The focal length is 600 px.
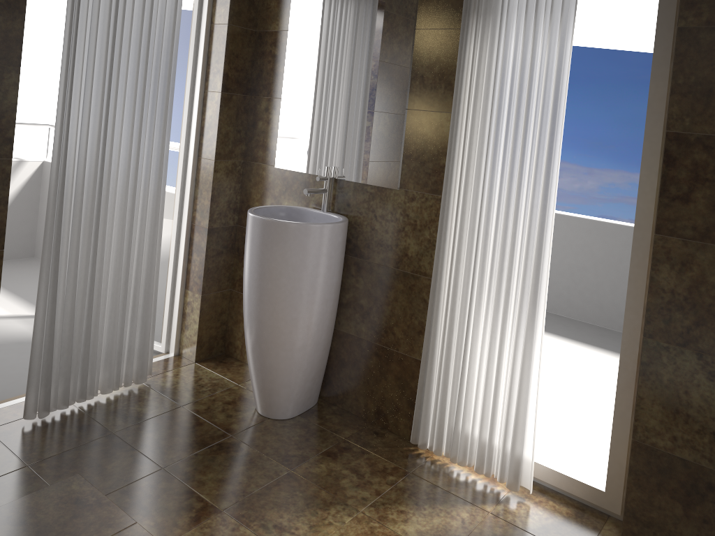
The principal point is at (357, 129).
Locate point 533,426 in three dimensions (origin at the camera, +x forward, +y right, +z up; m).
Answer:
(2.29, 0.67, -1.13)

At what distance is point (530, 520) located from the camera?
2145 mm

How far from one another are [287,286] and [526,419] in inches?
41.7

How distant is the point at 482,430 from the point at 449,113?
1.26m

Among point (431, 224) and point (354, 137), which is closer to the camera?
point (431, 224)

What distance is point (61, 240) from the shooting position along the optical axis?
2504 mm

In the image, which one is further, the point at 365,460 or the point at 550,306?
the point at 550,306

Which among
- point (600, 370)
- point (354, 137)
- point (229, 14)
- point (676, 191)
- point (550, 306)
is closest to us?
point (676, 191)

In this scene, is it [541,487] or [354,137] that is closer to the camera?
[541,487]

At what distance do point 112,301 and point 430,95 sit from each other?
1683 mm

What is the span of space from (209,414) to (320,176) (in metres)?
1.17

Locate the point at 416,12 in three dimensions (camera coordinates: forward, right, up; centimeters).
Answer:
(269, 26, 52)

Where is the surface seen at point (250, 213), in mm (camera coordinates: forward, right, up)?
(2654, -471, -372)

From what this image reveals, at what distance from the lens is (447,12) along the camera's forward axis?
259 cm

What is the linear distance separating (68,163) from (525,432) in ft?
6.92

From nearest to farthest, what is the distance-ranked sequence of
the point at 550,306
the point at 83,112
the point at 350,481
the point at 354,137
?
the point at 350,481, the point at 83,112, the point at 354,137, the point at 550,306

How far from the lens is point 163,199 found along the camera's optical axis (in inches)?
114

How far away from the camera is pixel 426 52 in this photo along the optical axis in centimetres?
265

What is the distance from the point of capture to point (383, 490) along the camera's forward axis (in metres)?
2.23

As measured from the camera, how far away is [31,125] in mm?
4822

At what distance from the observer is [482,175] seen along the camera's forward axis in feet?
8.03

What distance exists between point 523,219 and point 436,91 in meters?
0.65

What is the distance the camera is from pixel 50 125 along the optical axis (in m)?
4.90
